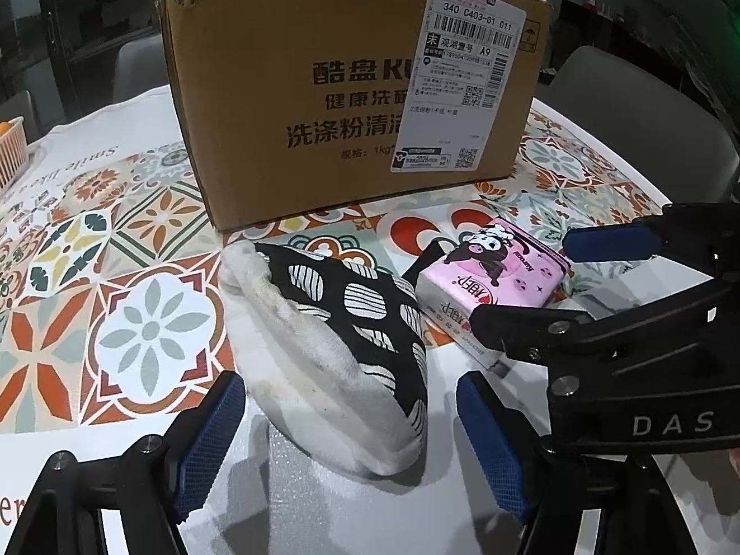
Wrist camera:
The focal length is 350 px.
In reality, the black-and-white patterned soft pouch near (349, 347) is 2.9 inches wide.
The image puts the pack near (489, 286) at a depth of 5.6 inches.
The cardboard box near (355, 90) appears at a camera distance of 6.3 inches.
A string stretched from the black-and-white patterned soft pouch near (349, 347) to the pack near (489, 286) would measure 3.0 inches.
